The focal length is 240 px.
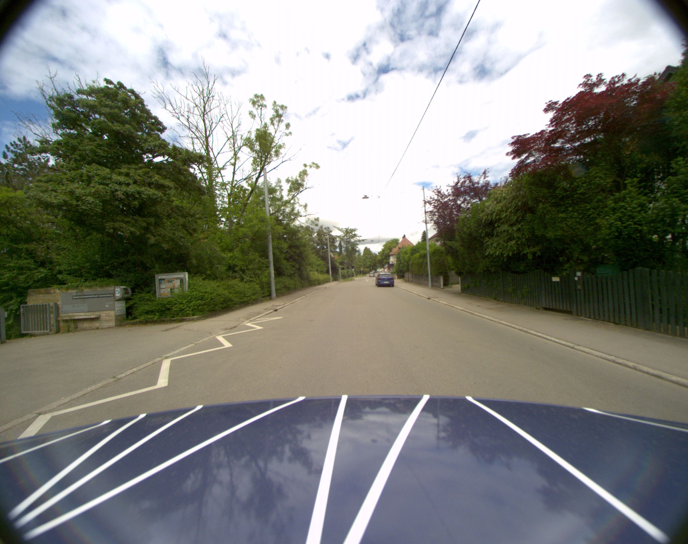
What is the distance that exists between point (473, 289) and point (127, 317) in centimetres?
1620

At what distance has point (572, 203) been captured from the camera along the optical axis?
5.89m

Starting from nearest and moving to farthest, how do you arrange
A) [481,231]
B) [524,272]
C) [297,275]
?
[524,272] < [481,231] < [297,275]

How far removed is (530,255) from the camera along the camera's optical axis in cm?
758

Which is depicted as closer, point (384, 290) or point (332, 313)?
point (332, 313)

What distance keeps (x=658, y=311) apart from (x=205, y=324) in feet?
40.6

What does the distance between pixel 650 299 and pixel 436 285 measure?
44.9 ft

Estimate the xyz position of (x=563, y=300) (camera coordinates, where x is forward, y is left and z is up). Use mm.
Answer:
(7182, -6488, -775)

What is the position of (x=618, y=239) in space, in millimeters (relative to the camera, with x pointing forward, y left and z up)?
(5179, -5856, 760)

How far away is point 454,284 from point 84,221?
20306 mm

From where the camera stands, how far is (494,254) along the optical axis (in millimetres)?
9233

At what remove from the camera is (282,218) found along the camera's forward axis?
20797mm

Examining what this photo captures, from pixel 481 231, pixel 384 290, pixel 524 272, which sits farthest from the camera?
pixel 384 290

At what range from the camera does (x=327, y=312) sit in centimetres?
1067

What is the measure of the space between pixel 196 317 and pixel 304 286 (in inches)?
683

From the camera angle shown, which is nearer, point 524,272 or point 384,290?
point 524,272

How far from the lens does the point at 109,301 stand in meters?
9.01

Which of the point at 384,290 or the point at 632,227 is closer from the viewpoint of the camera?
the point at 632,227

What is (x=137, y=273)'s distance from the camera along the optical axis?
32.1 ft

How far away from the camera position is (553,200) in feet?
20.2

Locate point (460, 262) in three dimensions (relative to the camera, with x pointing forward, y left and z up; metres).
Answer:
(13.14, -6.24, 0.65)

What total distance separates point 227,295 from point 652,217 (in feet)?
43.9

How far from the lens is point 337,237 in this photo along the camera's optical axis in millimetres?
51629
